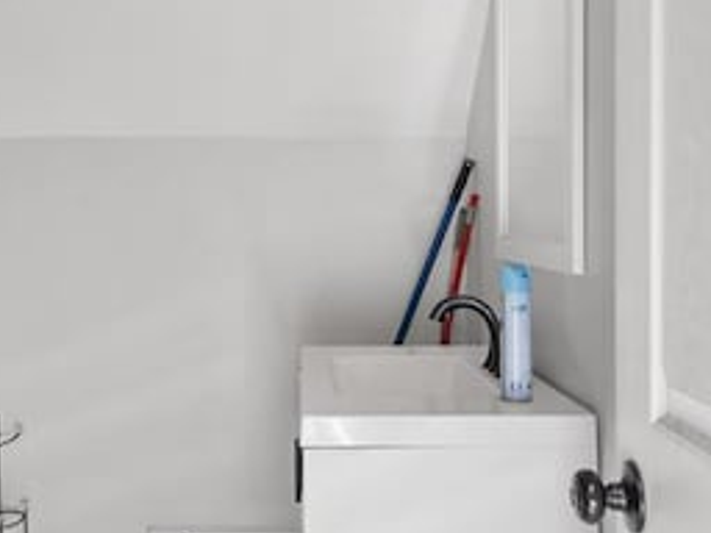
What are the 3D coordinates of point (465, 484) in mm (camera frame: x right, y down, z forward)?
(158, 318, 1448)

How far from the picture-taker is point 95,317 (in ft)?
8.73

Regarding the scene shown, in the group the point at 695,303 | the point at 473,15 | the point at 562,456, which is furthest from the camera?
the point at 473,15

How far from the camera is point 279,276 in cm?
267

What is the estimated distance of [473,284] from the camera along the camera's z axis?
2531mm

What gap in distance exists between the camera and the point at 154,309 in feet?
8.75

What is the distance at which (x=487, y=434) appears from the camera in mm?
1450

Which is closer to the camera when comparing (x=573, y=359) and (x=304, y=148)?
(x=573, y=359)

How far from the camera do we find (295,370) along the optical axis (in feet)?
8.82

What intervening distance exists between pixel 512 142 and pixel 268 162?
866mm

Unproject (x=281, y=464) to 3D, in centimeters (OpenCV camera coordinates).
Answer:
(-21, 55, 270)

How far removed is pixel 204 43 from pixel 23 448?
124 centimetres

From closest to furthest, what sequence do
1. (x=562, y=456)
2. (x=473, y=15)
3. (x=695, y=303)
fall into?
(x=695, y=303) < (x=562, y=456) < (x=473, y=15)

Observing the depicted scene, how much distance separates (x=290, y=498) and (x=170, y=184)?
0.94m

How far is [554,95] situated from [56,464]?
177 centimetres

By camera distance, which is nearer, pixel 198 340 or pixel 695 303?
pixel 695 303

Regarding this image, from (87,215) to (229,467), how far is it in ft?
2.67

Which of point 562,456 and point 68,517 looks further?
point 68,517

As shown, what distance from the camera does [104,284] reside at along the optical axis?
105 inches

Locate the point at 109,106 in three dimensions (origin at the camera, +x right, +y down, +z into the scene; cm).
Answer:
(-68, -44, 255)

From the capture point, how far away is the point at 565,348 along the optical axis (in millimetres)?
1685

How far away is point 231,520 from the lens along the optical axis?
8.85ft

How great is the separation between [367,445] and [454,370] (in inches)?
26.4
